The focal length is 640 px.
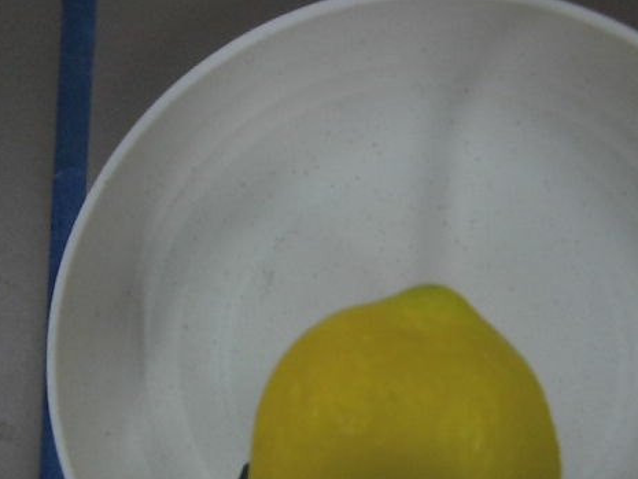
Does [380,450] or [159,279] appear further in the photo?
[159,279]

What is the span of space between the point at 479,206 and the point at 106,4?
12.5 centimetres

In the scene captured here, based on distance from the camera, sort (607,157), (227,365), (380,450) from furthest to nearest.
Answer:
(227,365) → (607,157) → (380,450)

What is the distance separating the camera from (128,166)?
0.183 m

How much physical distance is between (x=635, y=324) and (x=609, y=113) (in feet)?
0.202

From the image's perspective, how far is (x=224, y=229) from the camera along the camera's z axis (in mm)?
191

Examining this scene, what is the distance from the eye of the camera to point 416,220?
0.186 metres

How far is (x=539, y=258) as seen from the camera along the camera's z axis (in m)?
0.183

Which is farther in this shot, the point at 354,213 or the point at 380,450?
the point at 354,213

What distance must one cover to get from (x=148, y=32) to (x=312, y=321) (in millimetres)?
99

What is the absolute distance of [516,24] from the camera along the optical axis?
0.165 m

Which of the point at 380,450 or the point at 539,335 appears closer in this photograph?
the point at 380,450

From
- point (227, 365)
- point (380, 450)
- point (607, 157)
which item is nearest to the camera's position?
point (380, 450)

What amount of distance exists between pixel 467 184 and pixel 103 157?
10.9 cm

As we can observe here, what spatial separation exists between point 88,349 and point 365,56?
0.377 ft

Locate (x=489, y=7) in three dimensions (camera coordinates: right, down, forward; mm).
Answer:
(44, -60, 165)

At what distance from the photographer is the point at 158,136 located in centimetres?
18.2

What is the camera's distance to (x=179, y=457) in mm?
196

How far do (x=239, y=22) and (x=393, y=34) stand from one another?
47mm

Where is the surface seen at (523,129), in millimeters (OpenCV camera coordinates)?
(57, -31, 178)

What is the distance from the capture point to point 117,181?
0.183m

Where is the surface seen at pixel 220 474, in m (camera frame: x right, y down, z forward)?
(-0.031, 0.073, 0.198)

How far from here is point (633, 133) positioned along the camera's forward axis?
17.0cm
